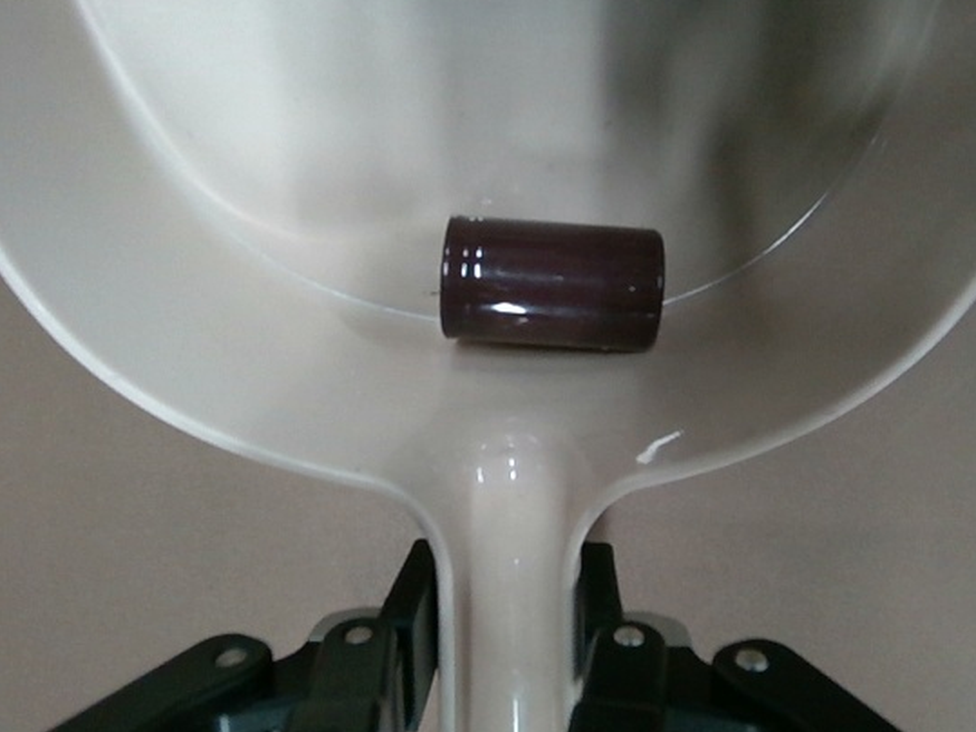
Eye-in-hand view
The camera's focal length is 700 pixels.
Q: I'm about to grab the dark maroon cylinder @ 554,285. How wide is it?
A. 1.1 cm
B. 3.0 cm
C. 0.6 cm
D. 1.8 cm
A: B. 3.0 cm
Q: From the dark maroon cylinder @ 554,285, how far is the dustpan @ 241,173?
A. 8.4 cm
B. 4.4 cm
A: A. 8.4 cm
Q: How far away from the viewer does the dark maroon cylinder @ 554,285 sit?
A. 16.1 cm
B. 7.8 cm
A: A. 16.1 cm
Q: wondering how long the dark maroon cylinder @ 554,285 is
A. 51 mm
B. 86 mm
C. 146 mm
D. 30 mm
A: A. 51 mm
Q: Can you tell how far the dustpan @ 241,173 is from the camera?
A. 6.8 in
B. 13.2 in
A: A. 6.8 in
